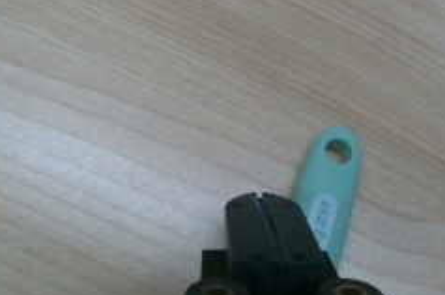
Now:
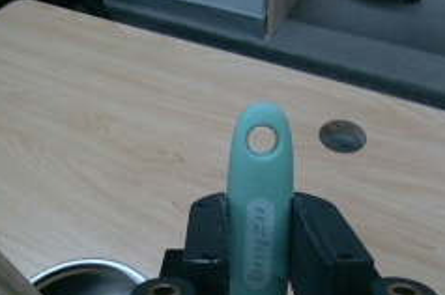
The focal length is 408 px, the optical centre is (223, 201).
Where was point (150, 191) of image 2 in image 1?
out of view
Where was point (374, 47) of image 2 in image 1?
out of view
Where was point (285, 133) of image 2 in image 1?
moved
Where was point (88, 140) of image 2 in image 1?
out of view
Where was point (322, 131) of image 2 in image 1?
out of view
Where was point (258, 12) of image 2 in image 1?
out of view
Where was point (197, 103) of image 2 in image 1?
out of view
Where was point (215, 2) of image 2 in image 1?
out of view
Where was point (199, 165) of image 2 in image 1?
out of view
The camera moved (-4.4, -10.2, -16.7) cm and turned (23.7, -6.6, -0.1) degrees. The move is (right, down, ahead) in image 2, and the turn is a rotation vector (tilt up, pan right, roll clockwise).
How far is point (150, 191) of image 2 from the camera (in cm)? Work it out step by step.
Match in image 1: out of view, so can't triangulate
Estimated depth ≈ 39.8 cm
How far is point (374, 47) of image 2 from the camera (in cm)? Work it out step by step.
Match in image 1: out of view, so can't triangulate
Estimated depth ≈ 147.4 cm
